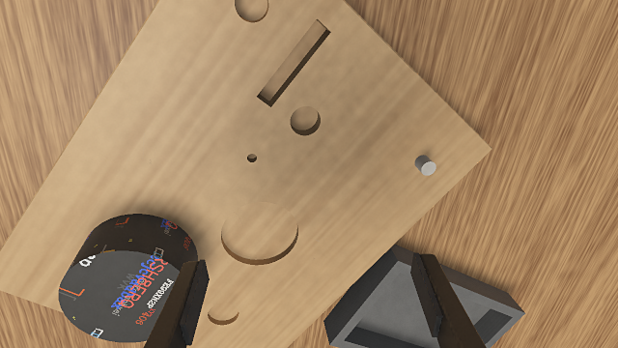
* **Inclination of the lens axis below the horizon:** 61°
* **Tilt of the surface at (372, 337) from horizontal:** 90°
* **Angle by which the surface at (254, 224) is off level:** 0°
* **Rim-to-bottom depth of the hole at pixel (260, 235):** 0.4cm
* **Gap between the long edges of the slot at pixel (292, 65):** 0.7cm
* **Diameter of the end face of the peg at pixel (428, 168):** 0.7cm
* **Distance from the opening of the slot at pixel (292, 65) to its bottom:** 0.9cm
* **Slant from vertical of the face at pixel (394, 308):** 90°
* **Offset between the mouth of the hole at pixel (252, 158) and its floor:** 0.4cm
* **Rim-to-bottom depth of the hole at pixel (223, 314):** 0.3cm
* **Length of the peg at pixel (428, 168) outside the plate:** 0.7cm
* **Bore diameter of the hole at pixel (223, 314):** 1.6cm
